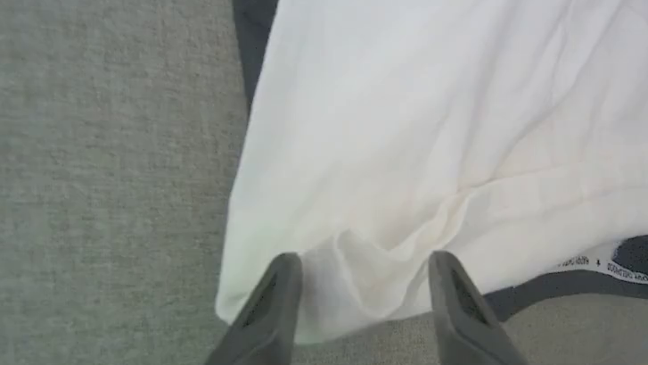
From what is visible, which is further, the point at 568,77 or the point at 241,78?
the point at 568,77

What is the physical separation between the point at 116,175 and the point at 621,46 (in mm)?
272

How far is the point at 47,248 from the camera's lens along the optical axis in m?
0.120

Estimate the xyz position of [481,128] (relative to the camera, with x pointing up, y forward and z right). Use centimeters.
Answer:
(2.3, 17.8, 6.6)

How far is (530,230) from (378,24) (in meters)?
0.105

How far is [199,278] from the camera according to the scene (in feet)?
0.441

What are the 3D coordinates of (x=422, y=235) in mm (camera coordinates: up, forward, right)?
(-18, 147, 33)

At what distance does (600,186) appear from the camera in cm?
20.3

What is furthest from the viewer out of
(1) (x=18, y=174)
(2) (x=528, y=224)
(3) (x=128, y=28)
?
(2) (x=528, y=224)

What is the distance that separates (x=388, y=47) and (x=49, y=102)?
0.361 feet

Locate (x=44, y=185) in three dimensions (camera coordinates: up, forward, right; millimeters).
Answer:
(-1, 123, -72)

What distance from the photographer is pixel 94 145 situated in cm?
13.0

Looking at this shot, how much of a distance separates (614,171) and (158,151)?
214 millimetres

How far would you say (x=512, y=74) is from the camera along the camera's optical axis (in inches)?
7.48

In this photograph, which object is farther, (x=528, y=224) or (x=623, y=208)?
(x=623, y=208)

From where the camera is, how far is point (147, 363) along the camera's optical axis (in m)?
0.125

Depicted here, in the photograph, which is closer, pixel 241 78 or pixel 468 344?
pixel 468 344

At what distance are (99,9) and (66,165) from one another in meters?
0.048

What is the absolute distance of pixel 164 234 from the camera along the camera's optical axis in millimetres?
133

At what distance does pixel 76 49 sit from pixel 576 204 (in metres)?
0.202

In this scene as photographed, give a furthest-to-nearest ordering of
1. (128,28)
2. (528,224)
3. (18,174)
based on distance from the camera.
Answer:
(528,224) → (128,28) → (18,174)

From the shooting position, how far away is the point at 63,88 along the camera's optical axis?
0.130 meters

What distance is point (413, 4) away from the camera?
0.177m
